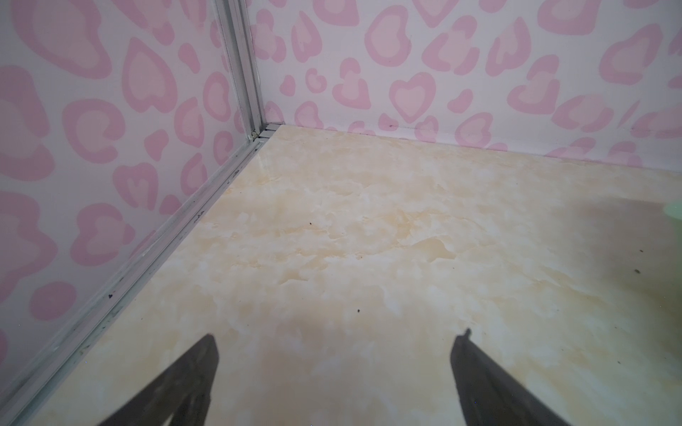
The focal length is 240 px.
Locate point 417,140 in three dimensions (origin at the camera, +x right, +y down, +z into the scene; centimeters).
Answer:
(15.6, -12.4, 44.1)

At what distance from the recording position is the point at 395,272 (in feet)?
0.757

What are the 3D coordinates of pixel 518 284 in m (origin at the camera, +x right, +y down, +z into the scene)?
(0.173, 0.062, 0.222)

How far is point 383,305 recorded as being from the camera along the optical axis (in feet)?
0.681

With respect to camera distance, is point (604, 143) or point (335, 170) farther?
point (604, 143)

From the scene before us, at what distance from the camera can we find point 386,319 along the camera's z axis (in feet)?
0.653

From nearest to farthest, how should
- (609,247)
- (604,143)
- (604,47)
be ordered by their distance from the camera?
(609,247), (604,47), (604,143)

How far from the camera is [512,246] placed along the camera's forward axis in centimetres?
25.1

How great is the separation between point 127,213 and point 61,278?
3.23 inches

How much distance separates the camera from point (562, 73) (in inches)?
13.23

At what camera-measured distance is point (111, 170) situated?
260mm

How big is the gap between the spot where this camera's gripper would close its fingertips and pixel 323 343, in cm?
10.3

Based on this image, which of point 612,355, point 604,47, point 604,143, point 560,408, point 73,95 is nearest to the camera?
point 560,408

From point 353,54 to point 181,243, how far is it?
14.01 inches

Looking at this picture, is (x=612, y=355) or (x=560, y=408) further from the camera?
(x=612, y=355)

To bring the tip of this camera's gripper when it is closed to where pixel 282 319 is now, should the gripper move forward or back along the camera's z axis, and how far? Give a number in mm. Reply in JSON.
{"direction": "forward", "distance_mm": 105}

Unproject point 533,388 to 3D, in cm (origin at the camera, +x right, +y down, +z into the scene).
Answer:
(14.0, 11.5, 16.6)

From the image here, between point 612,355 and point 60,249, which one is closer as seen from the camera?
point 612,355

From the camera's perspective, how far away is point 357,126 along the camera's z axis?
1.489 feet

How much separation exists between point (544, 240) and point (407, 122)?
0.867 ft

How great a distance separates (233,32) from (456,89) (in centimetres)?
36.4

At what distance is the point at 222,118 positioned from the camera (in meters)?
0.416

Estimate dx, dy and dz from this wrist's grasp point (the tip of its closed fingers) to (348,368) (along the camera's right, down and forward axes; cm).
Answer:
(1.2, 5.6, 8.1)

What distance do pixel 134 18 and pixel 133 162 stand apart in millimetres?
145

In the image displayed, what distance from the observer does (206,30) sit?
35.3cm

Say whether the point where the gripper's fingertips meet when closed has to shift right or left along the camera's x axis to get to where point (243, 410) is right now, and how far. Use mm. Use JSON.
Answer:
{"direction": "left", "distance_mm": 58}

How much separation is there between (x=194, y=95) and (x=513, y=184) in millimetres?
467
